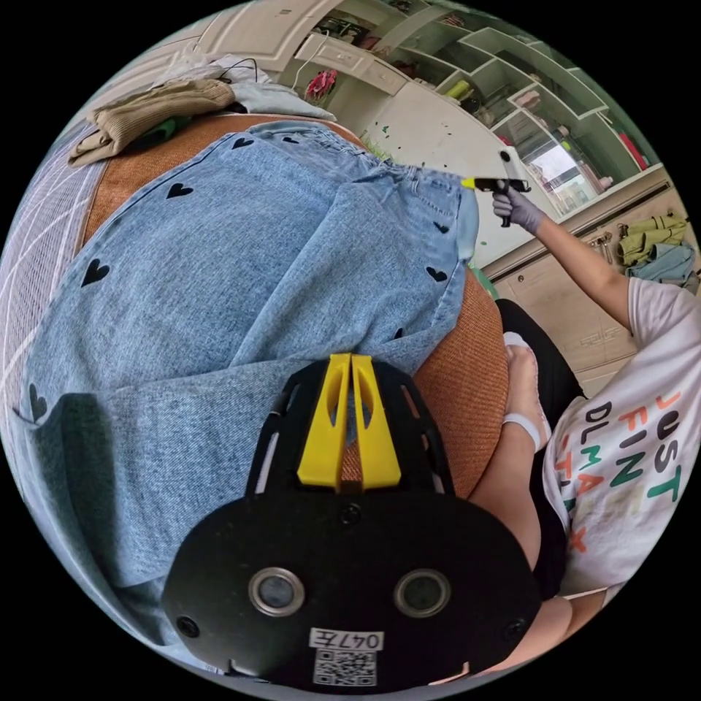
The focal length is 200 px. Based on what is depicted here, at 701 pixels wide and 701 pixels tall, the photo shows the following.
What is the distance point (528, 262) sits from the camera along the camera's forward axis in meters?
1.865

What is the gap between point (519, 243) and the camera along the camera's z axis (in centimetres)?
189.2

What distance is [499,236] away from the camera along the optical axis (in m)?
1.965

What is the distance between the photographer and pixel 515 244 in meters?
1.937

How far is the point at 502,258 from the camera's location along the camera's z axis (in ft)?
7.041

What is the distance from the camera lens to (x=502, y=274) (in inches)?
84.44

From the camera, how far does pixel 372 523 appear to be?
0.151 ft
